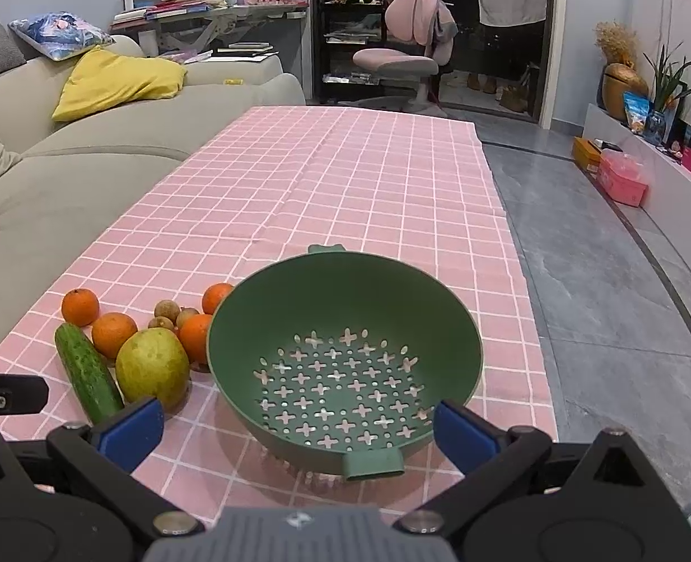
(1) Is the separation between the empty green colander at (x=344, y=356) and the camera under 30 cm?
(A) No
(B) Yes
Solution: A
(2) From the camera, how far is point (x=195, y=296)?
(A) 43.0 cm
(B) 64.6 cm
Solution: A
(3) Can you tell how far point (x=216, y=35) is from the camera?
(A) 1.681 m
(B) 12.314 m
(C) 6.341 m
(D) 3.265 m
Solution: A
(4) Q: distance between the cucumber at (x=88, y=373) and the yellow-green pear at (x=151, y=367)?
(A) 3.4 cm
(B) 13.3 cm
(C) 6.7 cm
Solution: C
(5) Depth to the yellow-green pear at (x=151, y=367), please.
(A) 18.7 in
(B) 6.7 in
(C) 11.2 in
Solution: C
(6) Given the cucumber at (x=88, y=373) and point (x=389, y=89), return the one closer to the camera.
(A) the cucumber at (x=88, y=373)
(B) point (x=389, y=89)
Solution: A
